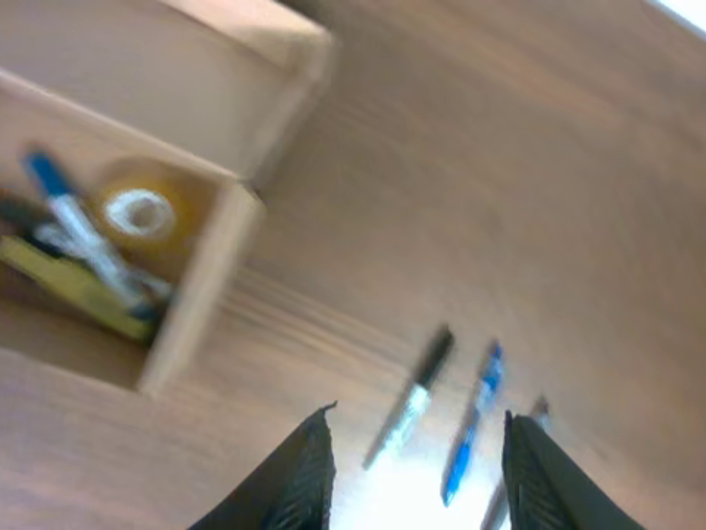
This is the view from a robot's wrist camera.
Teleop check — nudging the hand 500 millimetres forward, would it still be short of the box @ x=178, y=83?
no
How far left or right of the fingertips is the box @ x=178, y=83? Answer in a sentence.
The off-center distance of the box @ x=178, y=83 from the gripper centerline is 156 millimetres to the left.
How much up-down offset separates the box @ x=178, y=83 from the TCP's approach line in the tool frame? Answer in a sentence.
Relative to where the jaws point in the wrist view, the box @ x=178, y=83 is 50 millimetres up.
